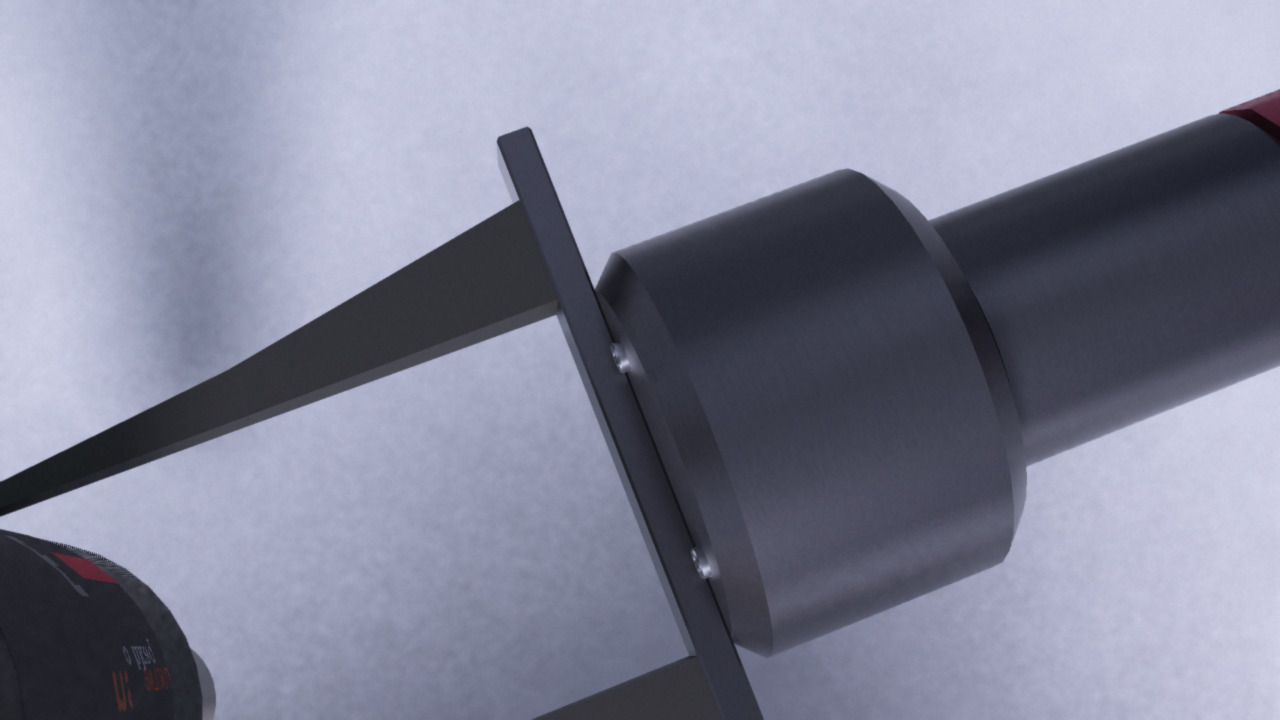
Range to point <1109, 251>? Reply in plain English. -> 25.1 cm, roughly.
What's the distance from my viewpoint to point <194, 653>? Reply in plain English. -> It's roughly 36.2 cm from the lens.
Is point <66, 457> more in the foreground than point <787, 148>? -> yes
depth from camera for point <242, 573>
Reply in plain English. -> About 43.1 cm.
Estimate how far from the lens point <956, 369> is. Reply in plain English. -> Roughly 23.3 cm.
